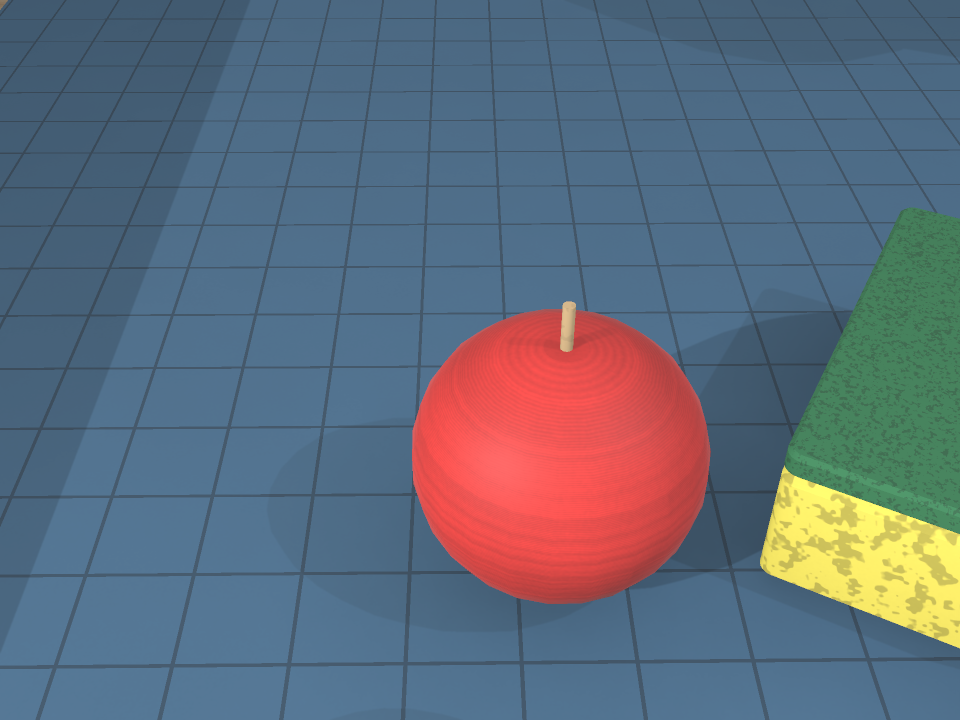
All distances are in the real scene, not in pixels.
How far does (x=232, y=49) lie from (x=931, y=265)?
0.299 m

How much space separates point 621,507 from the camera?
0.203 metres

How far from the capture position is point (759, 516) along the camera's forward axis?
0.256m

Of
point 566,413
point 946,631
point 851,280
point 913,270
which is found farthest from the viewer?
point 851,280

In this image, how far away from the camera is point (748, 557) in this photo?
0.247 meters

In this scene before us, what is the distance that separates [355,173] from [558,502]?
20.5 centimetres

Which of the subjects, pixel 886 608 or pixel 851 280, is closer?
pixel 886 608

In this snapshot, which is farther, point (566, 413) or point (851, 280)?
point (851, 280)

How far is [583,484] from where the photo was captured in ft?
0.660

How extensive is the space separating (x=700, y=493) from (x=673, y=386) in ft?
0.072

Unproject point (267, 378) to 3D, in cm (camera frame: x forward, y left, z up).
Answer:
(29.4, 5.6, -0.5)

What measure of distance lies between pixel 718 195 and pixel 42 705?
25.3cm

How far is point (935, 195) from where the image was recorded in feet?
1.204

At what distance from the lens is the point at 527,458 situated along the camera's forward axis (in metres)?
0.202

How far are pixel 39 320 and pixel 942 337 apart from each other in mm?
237

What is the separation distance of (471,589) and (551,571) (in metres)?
0.036

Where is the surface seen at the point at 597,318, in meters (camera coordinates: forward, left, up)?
(0.225, -0.024, 0.008)

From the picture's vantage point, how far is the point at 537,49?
0.455 meters

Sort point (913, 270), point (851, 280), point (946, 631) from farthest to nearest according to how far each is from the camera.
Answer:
point (851, 280) > point (913, 270) > point (946, 631)

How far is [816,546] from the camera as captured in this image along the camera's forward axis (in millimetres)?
229

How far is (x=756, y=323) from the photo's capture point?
313mm

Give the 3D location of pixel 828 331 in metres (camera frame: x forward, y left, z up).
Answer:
(0.310, -0.097, 0.008)

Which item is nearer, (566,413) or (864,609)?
(566,413)
